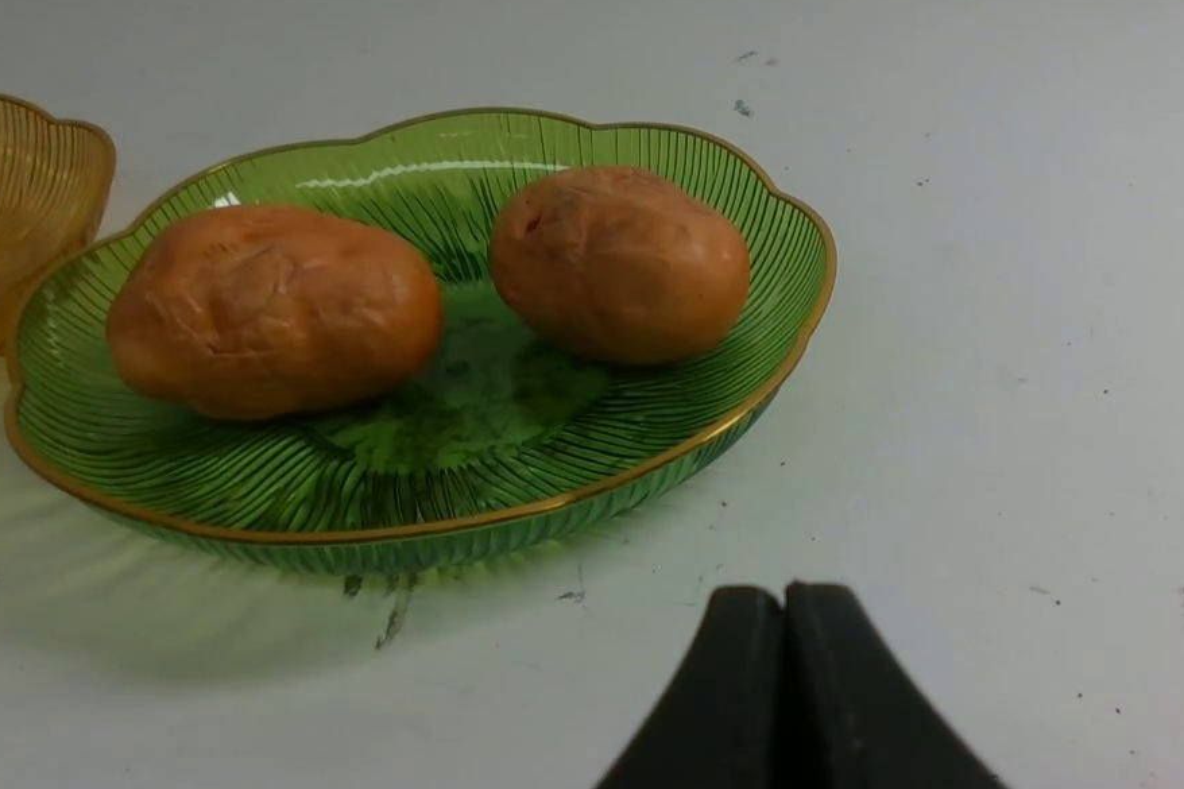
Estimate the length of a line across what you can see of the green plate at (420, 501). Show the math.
Actual span ≈ 23.5 cm
Opposite edges: (8, 437), (836, 266)
Span in pixels = sqrt((836 - 8)^2 + (437 - 266)^2) = 845 px
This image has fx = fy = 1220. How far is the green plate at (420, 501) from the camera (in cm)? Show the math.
Depth = focal length * actual span / span in pixels = 1220 * 23.5 / 845 = 33.9 cm
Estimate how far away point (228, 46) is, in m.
0.670
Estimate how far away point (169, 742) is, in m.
0.292
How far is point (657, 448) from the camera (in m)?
0.368
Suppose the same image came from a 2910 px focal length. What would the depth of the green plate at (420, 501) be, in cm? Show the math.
Depth = focal length * actual span / span in pixels = 2910 * 23.5 / 845 = 80.9 cm
